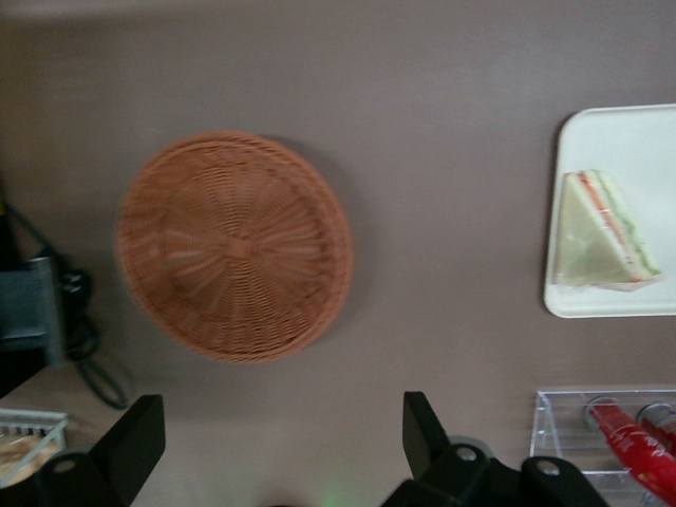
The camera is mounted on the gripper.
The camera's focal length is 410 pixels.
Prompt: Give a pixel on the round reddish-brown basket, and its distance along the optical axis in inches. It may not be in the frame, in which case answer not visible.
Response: (235, 246), 21.3 inches

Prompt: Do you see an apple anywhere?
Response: No

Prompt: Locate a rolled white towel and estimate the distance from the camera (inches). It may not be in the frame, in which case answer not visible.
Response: not visible

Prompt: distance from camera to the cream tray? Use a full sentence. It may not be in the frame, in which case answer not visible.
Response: As far as I can tell, the cream tray is 19.1 inches from the camera.

